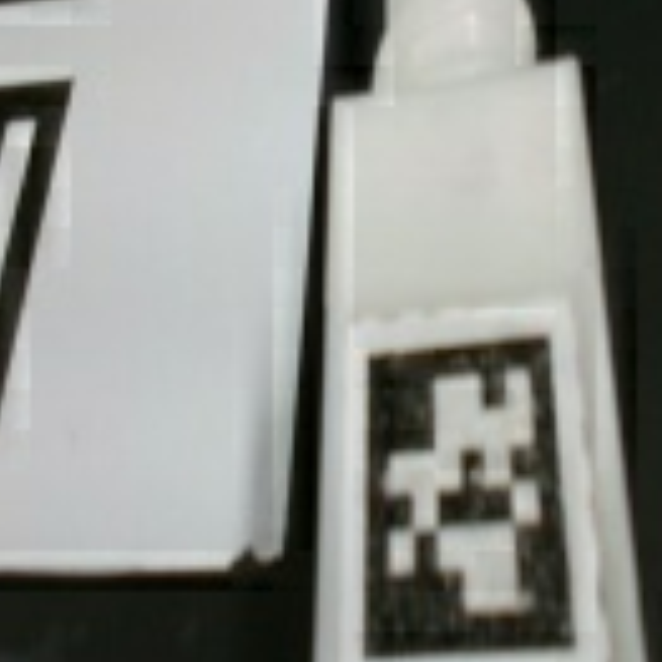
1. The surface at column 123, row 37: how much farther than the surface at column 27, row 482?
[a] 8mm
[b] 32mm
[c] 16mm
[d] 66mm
b
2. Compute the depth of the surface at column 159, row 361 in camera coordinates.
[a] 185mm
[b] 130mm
b
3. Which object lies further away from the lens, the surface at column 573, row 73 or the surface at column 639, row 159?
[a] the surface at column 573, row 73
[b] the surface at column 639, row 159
b
